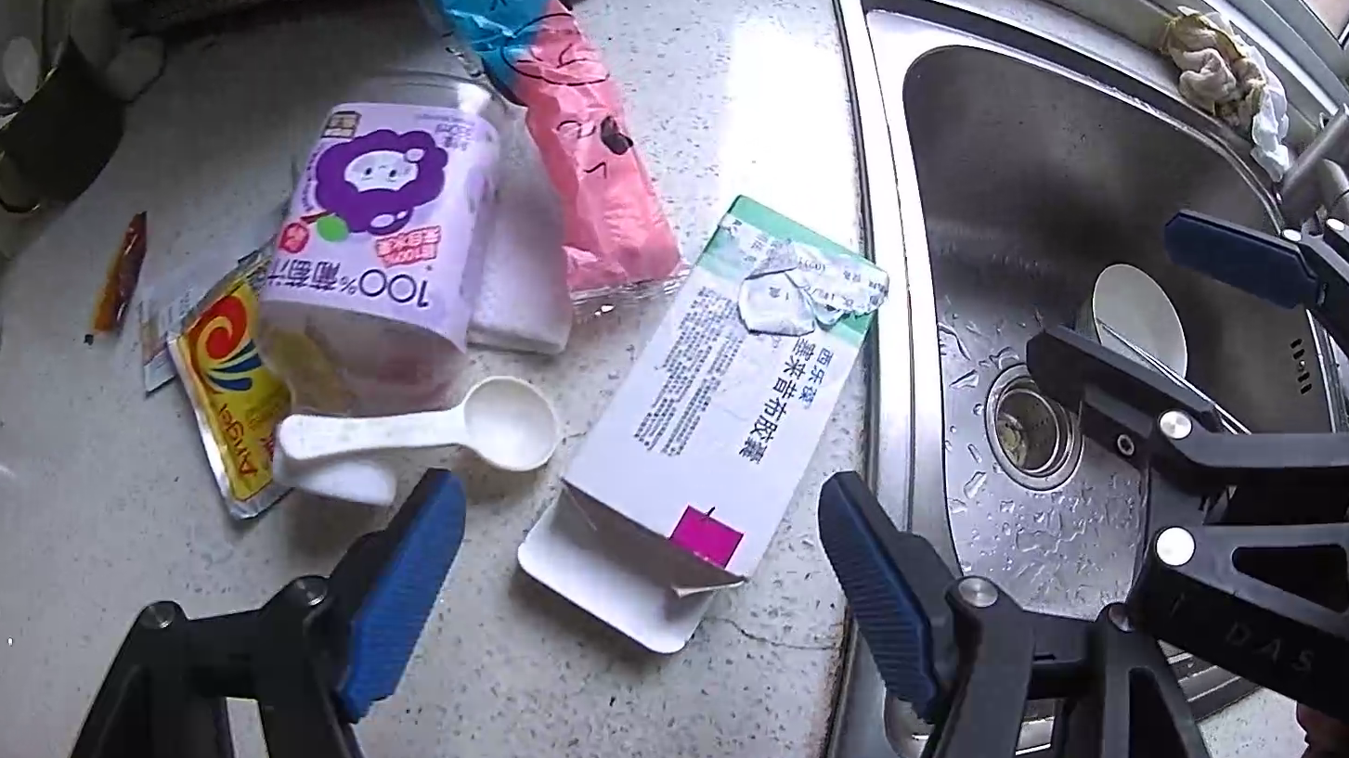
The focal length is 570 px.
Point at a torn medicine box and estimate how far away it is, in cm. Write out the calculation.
Location: (712, 425)
Edge pixels: (627, 375), (799, 481)
Size in the image = sqrt((799 - 627)^2 + (481 - 375)^2) = 202 px
Actual size ≈ 5.4 cm
Depth = focal length * actual size / size in the image = 570 * 5.4 / 202 = 15.2 cm
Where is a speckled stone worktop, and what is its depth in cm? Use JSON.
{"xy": [705, 7], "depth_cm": 26.6}
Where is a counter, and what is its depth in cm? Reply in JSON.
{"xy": [536, 749], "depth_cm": 12.8}
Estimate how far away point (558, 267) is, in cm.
18.8
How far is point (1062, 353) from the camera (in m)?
0.10
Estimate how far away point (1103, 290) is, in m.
0.33
